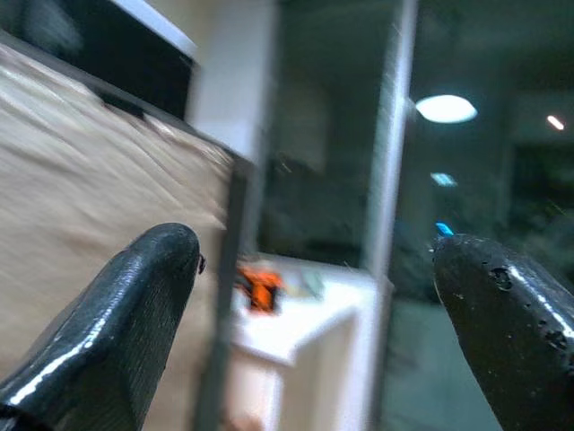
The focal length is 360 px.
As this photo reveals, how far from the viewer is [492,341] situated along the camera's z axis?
7.4cm

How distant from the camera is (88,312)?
0.059 m

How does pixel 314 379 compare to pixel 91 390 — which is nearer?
pixel 91 390

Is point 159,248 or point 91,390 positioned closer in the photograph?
point 91,390

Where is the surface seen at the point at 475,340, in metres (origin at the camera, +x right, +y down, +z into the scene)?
(0.042, 0.029, 0.080)

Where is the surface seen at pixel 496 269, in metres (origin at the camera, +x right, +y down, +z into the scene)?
(0.042, 0.012, 0.073)

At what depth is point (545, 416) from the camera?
0.062 meters

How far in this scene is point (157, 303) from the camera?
0.072 meters

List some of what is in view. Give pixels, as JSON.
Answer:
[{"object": "cloth", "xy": [100, 198]}, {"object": "white counter", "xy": [297, 332]}]

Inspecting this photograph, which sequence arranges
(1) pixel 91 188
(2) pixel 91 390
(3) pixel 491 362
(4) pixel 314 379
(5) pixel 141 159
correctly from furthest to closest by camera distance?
(4) pixel 314 379, (5) pixel 141 159, (1) pixel 91 188, (3) pixel 491 362, (2) pixel 91 390

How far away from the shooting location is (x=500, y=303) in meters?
0.071

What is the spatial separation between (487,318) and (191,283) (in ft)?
0.234

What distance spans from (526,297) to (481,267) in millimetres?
12

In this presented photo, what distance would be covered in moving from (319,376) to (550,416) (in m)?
0.842

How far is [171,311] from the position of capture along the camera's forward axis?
0.270 ft

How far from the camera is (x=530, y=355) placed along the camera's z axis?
0.064 m

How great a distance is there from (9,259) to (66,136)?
4.15 inches

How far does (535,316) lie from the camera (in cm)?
6.3
